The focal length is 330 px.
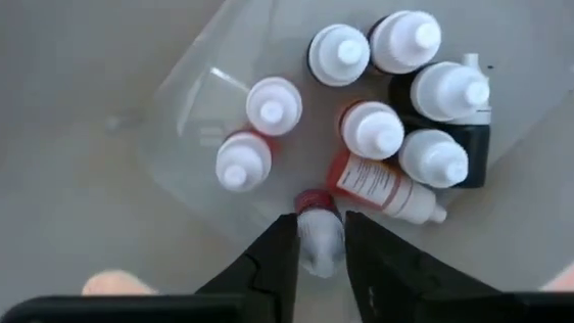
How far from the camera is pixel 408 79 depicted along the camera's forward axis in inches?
4.35

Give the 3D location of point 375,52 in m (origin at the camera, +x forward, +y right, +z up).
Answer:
(0.097, 0.026, 0.032)

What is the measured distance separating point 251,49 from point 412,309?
10.6cm

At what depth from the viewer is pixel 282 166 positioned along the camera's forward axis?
0.458 ft

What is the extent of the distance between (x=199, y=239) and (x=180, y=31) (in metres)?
0.089

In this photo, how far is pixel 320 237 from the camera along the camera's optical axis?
0.101m

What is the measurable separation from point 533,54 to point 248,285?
136mm

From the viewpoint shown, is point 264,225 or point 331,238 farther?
point 264,225

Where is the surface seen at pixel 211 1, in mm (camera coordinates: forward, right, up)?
(126, -29, 61)

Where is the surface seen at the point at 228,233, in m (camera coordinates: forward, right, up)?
(0.149, -0.026, -0.032)

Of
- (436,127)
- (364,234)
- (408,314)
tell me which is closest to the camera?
(408,314)

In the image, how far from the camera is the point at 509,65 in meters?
0.126

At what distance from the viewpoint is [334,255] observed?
100mm

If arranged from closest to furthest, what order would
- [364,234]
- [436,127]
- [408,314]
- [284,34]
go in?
1. [408,314]
2. [364,234]
3. [436,127]
4. [284,34]

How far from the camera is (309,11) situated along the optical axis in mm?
126

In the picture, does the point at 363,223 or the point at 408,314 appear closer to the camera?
the point at 408,314

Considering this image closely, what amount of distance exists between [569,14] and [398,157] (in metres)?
0.084

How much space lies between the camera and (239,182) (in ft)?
0.317

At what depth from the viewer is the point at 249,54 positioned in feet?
0.428

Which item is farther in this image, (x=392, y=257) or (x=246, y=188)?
(x=246, y=188)

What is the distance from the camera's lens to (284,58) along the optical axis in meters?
0.130

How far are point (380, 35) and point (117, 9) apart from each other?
0.100 meters

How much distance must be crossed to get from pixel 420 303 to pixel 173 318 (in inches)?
1.64
